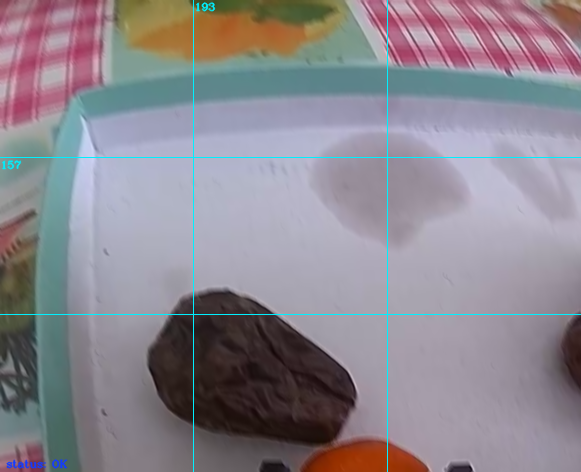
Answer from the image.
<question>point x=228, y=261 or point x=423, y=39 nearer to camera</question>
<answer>Looks like point x=228, y=261.</answer>
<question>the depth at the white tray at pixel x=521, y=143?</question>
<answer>The white tray at pixel x=521, y=143 sits about 8.1 inches away.</answer>
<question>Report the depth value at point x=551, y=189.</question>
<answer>Its depth is about 7.7 inches.</answer>
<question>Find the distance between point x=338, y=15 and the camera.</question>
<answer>Close to 9.1 inches.</answer>
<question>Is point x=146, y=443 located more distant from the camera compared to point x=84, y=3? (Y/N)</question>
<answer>N.</answer>
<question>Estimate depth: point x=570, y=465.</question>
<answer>Its depth is about 5.5 inches.</answer>
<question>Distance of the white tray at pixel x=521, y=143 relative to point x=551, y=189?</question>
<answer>Somewhere around 1.0 inches.</answer>
